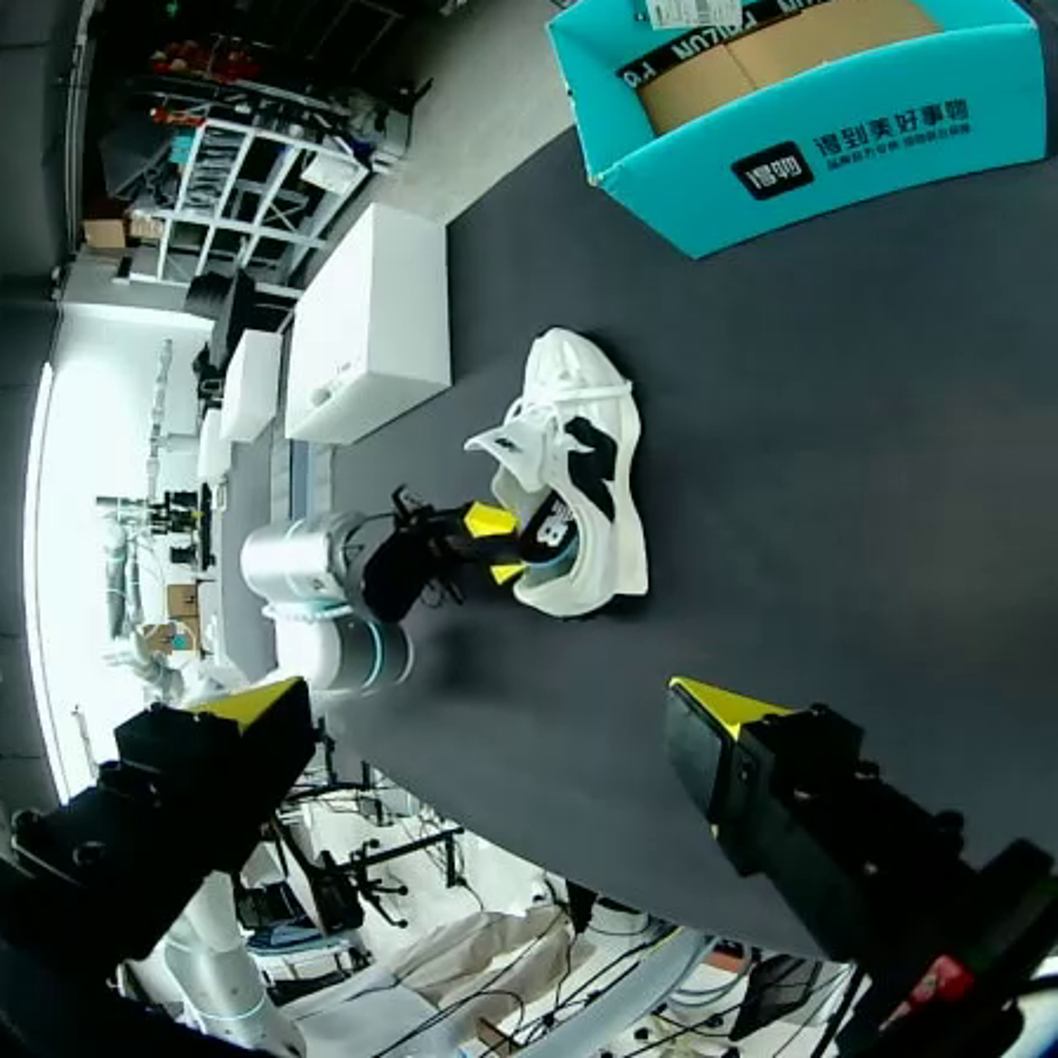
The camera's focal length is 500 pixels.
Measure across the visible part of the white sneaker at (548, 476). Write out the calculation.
Physical span ~ 13.9 cm
Edge pixels: (495, 494), (634, 450)
Span in pixels = sqrt((634 - 495)**2 + (494 - 450)**2) = 146 px
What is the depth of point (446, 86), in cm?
238.4
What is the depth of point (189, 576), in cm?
387.2
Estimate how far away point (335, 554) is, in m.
0.491
